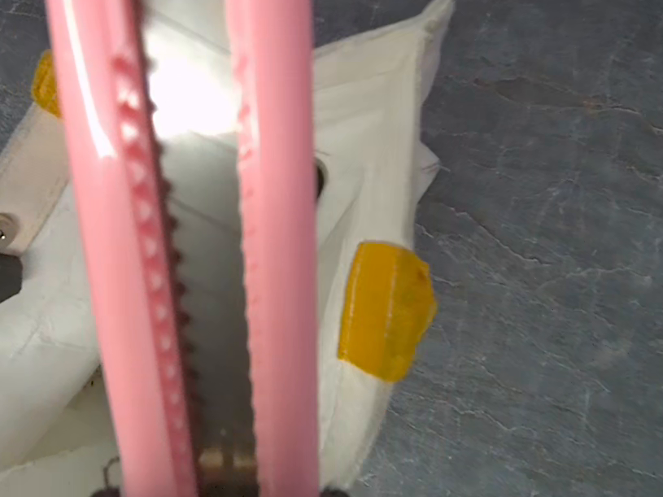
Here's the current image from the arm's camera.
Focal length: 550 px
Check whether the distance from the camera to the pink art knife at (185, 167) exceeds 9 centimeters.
No
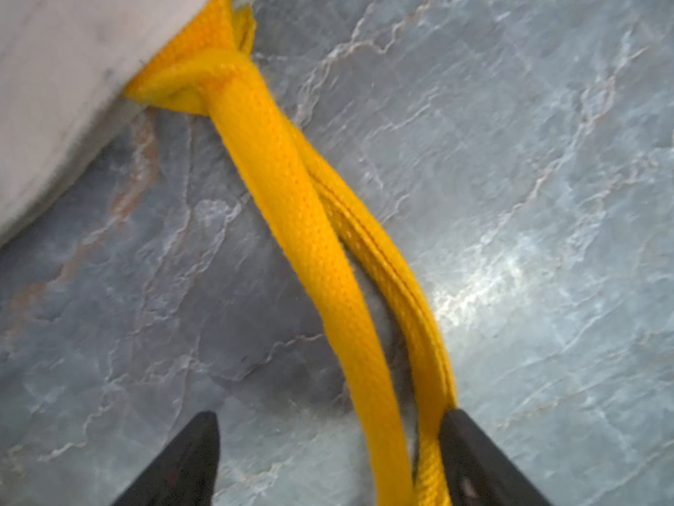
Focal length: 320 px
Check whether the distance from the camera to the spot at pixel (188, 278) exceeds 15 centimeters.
No
